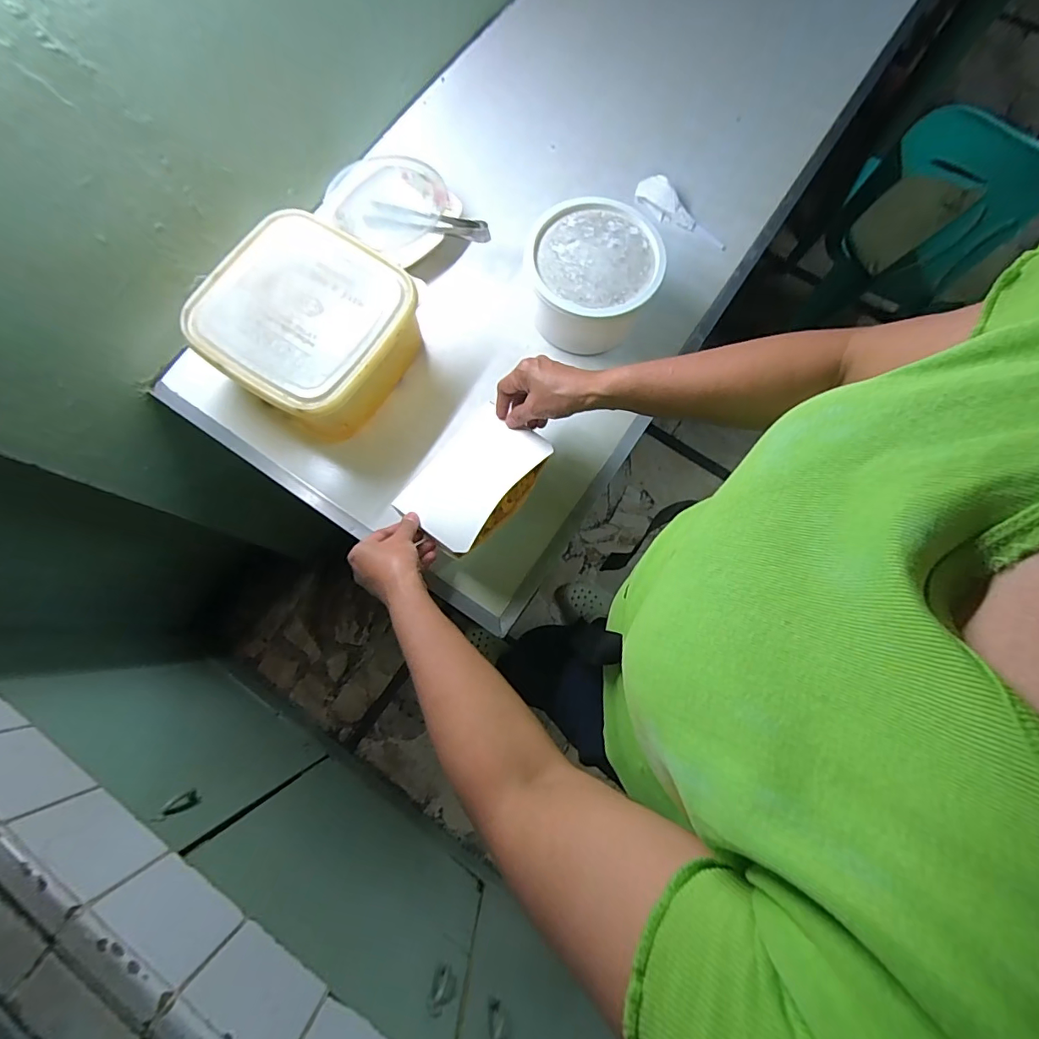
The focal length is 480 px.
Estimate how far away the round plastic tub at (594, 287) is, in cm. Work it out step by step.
Edges: (592, 197), (592, 356)
Physical span ≈ 20.4 cm
Span in the image = 356 - 197 = 159 px
Depth = focal length · physical span / span in the image = 480 · 20.4 / 159 = 61.6 cm
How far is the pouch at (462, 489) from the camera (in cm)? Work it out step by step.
Edges: (535, 432), (434, 541)
Physical span ≈ 17.8 cm
Span in the image = √((535 - 434)² + (541 - 432)²) = 149 px
Depth = focal length · physical span / span in the image = 480 · 17.8 / 149 = 57.3 cm
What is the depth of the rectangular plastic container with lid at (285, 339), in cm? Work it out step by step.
Edges: (222, 260), (400, 381)
Physical span ≈ 26.3 cm
Span in the image = √((400 - 222)² + (381 - 260)²) = 215 px
Depth = focal length · physical span / span in the image = 480 · 26.3 / 215 = 58.7 cm
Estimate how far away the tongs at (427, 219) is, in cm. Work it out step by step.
Edges: (365, 214), (490, 235)
Physical span ≈ 17.4 cm
Span in the image = √((490 - 365)² + (235 - 214)²) = 127 px
Depth = focal length · physical span / span in the image = 480 · 17.4 / 127 = 65.8 cm
